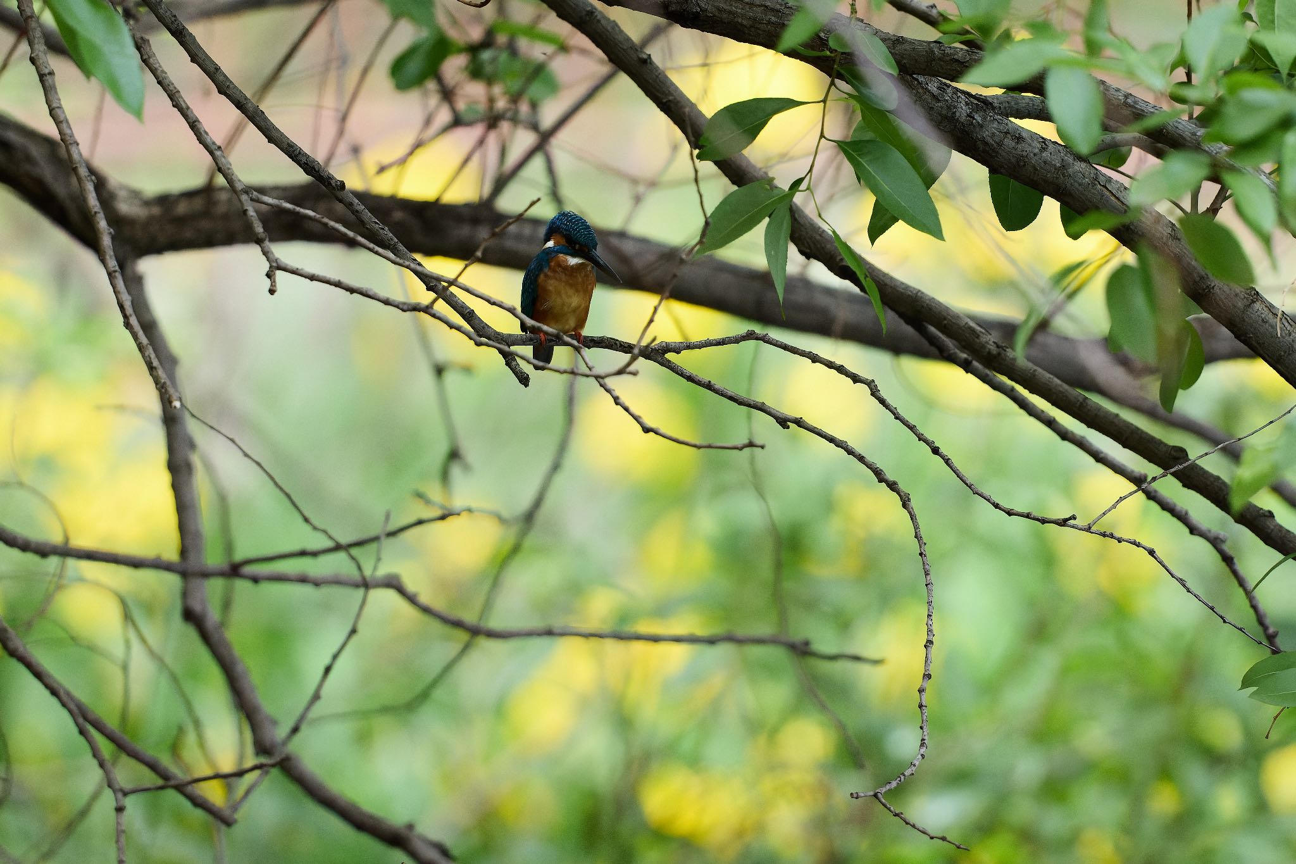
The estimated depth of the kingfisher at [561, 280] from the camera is 1.30 meters.
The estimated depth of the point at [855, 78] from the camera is 1.02 meters.
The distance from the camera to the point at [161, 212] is 1.57 meters.
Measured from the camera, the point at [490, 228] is 1.54 meters away.
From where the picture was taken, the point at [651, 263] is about 1.60 meters away.
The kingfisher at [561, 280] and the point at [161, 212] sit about 0.54 meters from each other.
